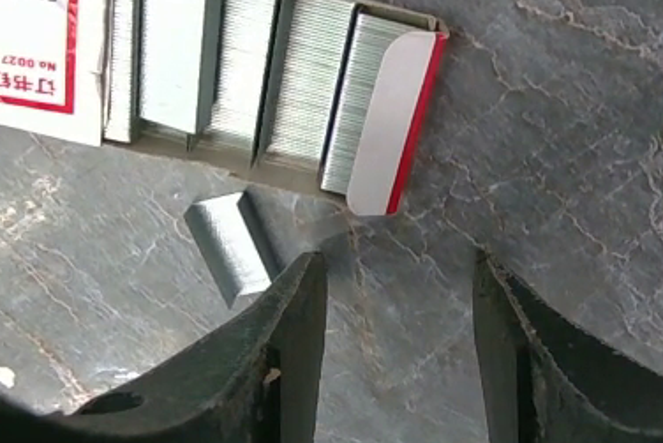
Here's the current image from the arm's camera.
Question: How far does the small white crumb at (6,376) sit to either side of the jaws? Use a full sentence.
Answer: To line the gripper up with the small white crumb at (6,376), it needs to move 10.2 centimeters to the left.

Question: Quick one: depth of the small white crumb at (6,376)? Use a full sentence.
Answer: The photo places the small white crumb at (6,376) at a depth of 17.7 centimeters.

